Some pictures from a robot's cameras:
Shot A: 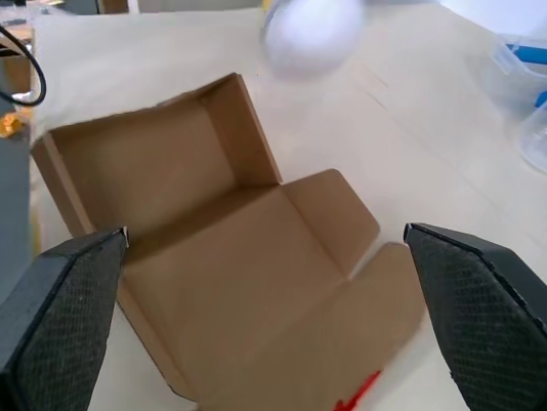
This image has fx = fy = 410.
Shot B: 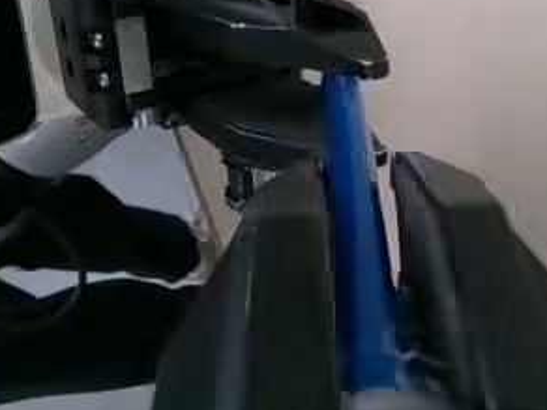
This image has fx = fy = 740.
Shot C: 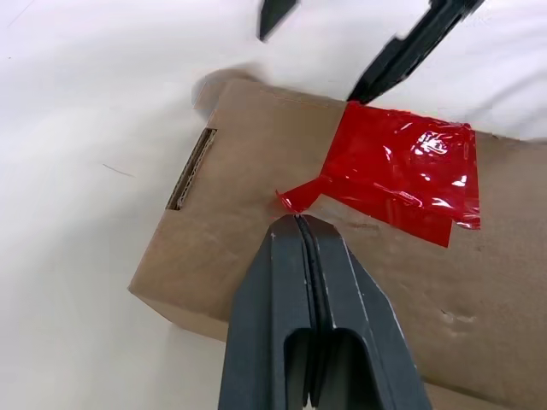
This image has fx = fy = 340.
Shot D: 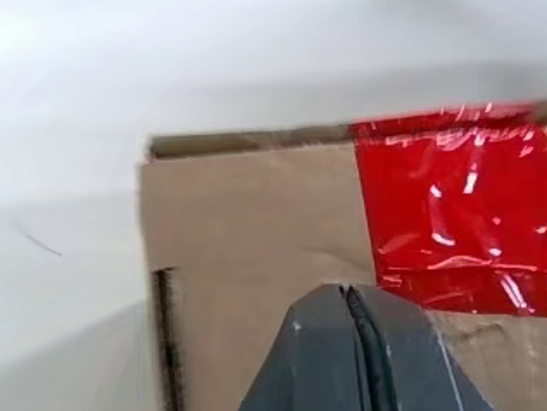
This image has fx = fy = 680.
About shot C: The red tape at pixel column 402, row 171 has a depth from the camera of 116 millimetres.
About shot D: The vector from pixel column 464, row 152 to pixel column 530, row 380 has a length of 49 millimetres.
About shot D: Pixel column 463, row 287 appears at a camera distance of 118 millimetres.
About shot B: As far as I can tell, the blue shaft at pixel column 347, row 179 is 94 millimetres from the camera.
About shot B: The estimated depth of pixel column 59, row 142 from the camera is 270 millimetres.
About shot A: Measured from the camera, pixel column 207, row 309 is 236 millimetres away.
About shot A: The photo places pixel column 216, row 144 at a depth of 327 millimetres.
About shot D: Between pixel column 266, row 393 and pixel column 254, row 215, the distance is 59 millimetres.
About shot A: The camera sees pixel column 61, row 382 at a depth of 63 millimetres.
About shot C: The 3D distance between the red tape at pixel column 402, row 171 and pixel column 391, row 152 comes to 9 millimetres.
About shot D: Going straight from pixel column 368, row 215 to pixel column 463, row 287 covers 22 millimetres.
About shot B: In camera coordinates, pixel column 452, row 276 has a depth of 69 millimetres.
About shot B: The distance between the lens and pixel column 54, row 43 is 183 millimetres.
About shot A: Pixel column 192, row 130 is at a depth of 314 millimetres.
